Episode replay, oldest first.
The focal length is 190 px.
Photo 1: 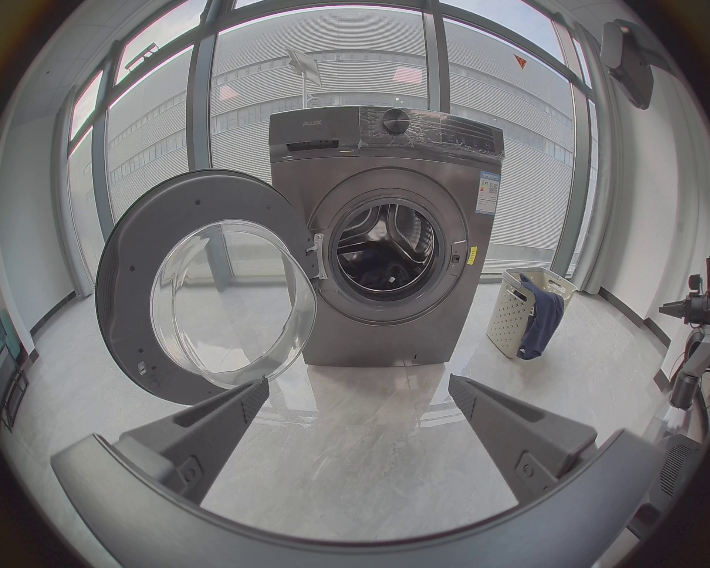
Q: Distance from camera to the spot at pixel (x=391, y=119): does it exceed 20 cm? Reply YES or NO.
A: YES
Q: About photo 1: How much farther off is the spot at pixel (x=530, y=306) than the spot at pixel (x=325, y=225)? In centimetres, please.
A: 10.2 cm
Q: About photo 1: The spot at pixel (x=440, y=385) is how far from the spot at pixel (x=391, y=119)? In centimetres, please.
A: 83.9 cm
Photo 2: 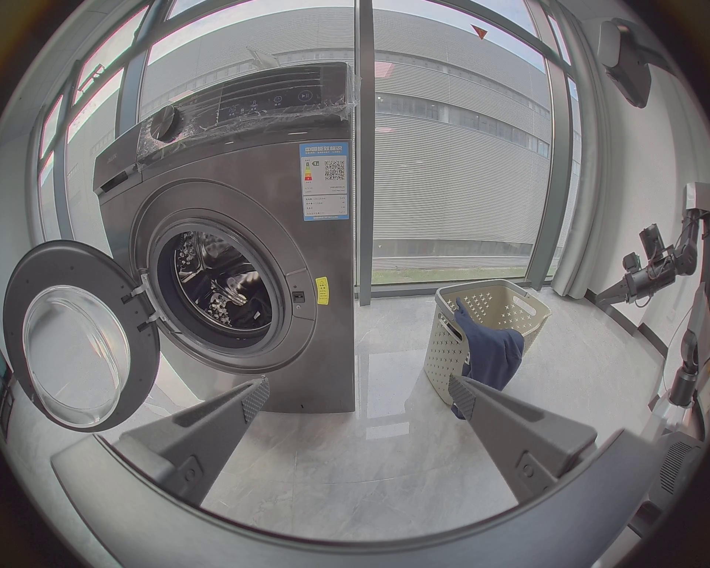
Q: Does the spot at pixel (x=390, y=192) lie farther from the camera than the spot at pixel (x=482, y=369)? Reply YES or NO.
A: YES
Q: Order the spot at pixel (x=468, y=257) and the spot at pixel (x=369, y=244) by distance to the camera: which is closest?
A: the spot at pixel (x=369, y=244)
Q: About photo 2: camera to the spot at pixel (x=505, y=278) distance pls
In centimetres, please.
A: 136.1 cm
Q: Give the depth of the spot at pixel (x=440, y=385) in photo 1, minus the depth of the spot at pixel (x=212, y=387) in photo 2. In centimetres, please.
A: 16.2 cm
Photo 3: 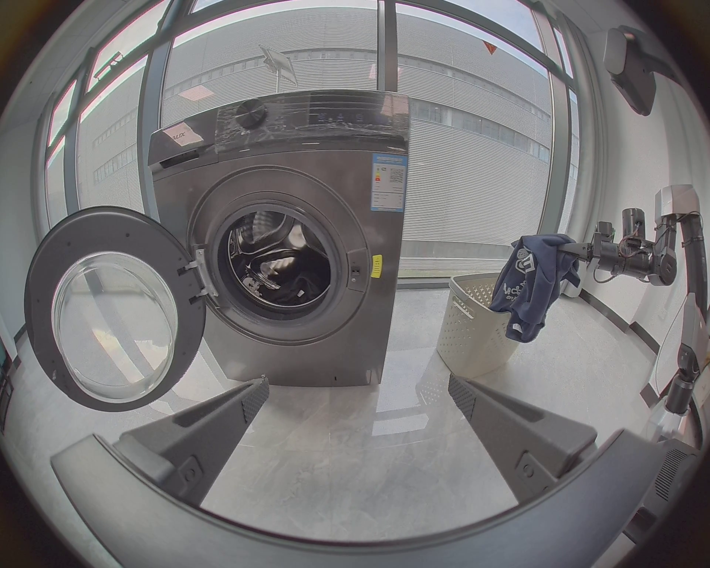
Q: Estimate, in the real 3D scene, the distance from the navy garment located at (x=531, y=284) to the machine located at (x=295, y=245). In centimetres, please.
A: 67.7 cm
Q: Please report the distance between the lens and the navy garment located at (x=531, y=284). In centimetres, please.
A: 33.4 cm
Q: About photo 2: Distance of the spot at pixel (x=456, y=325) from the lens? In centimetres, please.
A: 46.4 cm
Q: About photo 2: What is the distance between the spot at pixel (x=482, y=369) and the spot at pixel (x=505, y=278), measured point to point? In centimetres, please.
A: 141.8 cm
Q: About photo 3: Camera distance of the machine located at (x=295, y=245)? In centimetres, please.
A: 62.6 cm
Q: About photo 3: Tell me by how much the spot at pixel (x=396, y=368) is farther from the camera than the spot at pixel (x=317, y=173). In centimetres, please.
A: 40.9 cm
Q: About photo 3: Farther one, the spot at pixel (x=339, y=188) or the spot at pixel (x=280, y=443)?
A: the spot at pixel (x=280, y=443)
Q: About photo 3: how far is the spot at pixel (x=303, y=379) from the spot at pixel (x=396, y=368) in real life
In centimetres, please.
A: 36.7 cm
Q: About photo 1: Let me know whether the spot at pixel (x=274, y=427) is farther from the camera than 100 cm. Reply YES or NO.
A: NO
